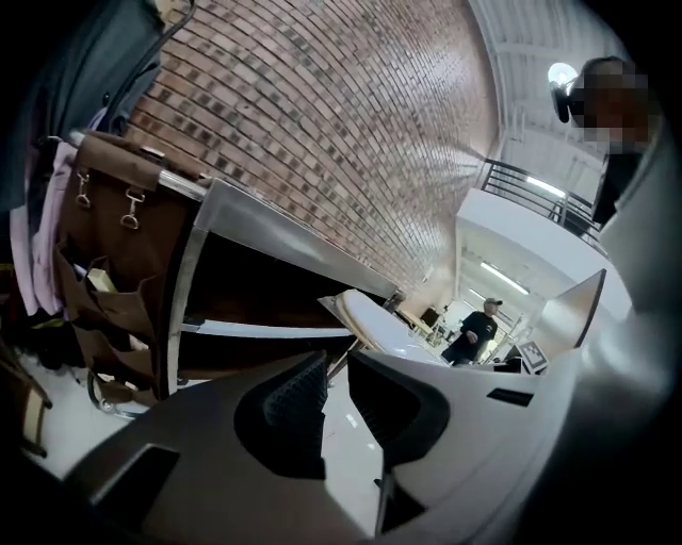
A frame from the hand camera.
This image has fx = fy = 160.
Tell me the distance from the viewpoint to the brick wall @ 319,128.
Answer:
Estimated at 24.6 inches.
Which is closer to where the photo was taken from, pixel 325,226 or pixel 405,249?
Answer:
Pixel 325,226.
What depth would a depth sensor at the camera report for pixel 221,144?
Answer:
About 17.7 inches.
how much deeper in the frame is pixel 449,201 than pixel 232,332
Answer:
57.2 inches, approximately.
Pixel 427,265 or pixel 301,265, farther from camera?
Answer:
It would be pixel 427,265.
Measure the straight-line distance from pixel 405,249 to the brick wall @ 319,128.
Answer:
My estimate is 56.9 inches.
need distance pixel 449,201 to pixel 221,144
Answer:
About 94.7 inches, straight-line.
